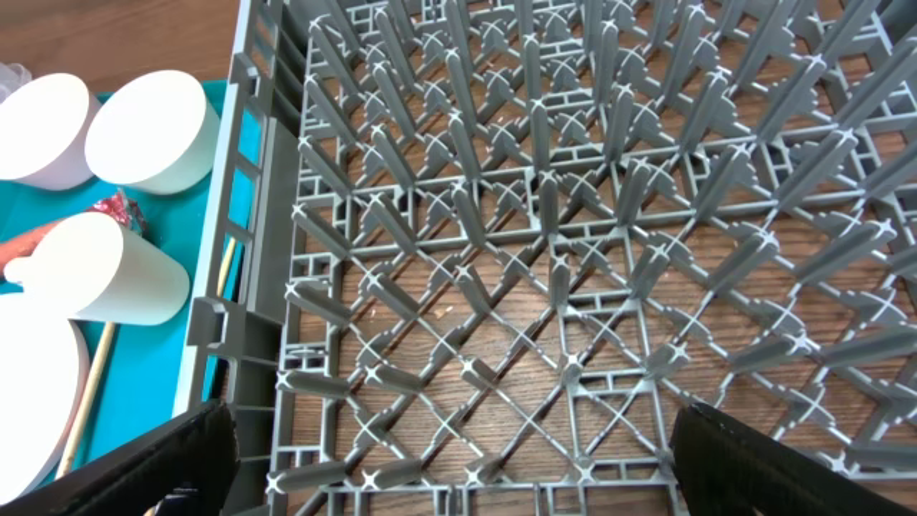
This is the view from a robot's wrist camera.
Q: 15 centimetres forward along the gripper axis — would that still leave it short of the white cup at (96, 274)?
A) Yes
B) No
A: A
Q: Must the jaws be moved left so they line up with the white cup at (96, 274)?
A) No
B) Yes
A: B
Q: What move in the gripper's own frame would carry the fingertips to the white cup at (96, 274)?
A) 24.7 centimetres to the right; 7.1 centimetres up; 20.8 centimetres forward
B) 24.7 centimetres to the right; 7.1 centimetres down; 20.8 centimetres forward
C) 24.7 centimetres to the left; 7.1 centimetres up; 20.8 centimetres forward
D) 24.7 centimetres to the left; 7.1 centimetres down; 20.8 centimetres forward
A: D
